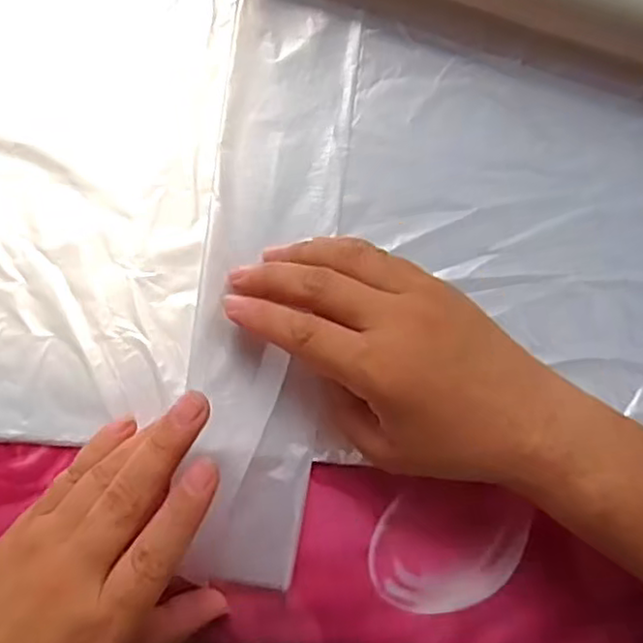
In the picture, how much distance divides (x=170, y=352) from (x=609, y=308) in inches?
8.70

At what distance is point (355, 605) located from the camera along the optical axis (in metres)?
0.319

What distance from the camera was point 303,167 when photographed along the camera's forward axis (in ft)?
1.008

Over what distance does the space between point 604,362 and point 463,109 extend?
0.146 m

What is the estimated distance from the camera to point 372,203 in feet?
1.042

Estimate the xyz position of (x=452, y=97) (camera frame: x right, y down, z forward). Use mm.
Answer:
(64, -112, 328)

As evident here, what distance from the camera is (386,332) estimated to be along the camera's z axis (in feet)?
0.849

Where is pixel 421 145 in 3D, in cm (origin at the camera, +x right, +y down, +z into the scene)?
(4.8, -8.7, 32.5)

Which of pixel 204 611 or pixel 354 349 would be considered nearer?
pixel 354 349

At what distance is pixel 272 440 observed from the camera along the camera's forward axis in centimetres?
30.1

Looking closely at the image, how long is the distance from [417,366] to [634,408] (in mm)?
156

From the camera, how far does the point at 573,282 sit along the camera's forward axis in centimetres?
34.3

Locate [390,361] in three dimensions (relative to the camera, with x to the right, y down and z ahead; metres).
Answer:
(0.025, 0.015, 0.254)

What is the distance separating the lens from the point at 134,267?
290 millimetres

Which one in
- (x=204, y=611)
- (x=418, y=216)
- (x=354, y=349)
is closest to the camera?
(x=354, y=349)

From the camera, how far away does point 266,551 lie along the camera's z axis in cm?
29.9

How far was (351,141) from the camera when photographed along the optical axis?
31.4 centimetres

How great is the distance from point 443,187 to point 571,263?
0.253 ft

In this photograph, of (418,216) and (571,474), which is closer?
(571,474)

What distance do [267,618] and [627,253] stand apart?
0.253 m

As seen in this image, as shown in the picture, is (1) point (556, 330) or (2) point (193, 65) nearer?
(2) point (193, 65)

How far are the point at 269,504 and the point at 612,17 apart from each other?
10.97 inches

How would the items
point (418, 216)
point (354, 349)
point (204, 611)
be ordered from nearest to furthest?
1. point (354, 349)
2. point (204, 611)
3. point (418, 216)
